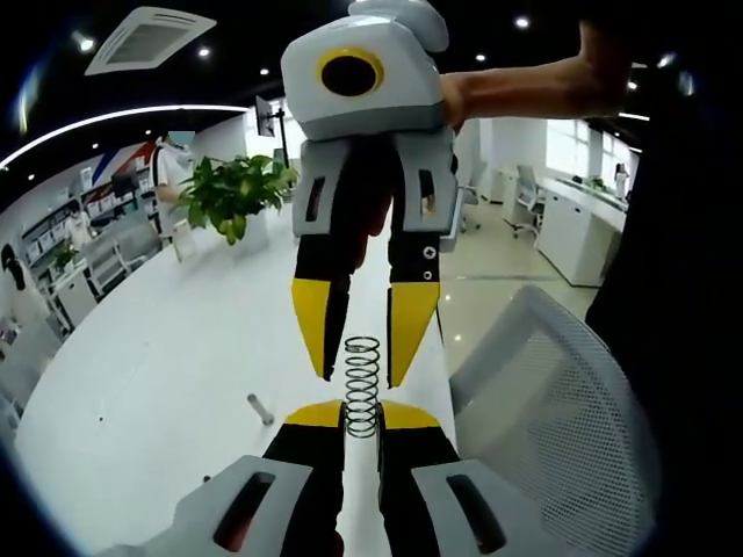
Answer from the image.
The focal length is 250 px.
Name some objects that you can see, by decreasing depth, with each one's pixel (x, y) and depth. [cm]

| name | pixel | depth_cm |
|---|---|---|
| white cabinet | [490, 186] | 384.7 |
| white cabinet | [514, 212] | 275.1 |
| gray mesh chair | [527, 193] | 240.4 |
| black monitor | [265, 117] | 153.4 |
| green potted plant | [224, 195] | 55.3 |
| gray metal cylinder | [267, 418] | 25.5 |

